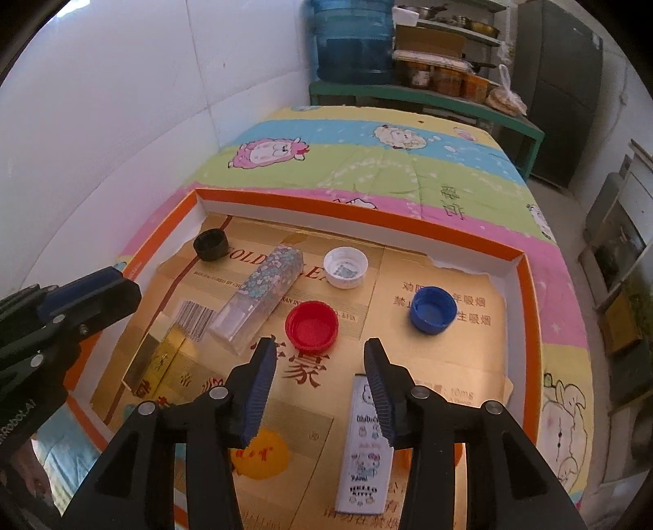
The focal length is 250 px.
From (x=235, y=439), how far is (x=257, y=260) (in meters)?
0.150

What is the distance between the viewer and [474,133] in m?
0.387

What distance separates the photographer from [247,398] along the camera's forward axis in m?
0.076

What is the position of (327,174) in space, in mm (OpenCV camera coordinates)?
(6, -120, 272)

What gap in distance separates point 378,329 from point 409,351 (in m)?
0.024

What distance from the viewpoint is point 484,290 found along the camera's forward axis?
0.530 feet

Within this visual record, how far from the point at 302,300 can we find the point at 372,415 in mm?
87

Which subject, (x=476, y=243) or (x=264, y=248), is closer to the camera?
(x=476, y=243)

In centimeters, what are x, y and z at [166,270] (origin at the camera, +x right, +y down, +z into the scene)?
(-13.7, -0.7, 19.1)

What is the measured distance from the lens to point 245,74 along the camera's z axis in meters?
0.357

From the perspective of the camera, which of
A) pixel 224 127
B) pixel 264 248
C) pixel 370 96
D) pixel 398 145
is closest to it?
pixel 264 248

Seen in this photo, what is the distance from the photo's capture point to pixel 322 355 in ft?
0.470

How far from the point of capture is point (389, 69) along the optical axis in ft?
1.923

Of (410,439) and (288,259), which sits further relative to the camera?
(288,259)

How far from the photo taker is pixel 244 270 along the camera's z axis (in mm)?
188

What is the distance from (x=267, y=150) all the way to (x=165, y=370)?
32.0cm

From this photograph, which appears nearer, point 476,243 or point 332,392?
point 332,392

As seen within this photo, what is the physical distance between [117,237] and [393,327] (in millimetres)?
310

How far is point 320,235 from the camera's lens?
8.07 inches

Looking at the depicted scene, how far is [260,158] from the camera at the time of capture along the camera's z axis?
31.7 centimetres

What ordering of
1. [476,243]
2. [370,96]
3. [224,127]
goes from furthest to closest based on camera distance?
1. [370,96]
2. [224,127]
3. [476,243]

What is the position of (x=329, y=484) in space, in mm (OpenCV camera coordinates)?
(4, 108, 100)

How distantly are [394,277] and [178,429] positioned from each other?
15.9 centimetres
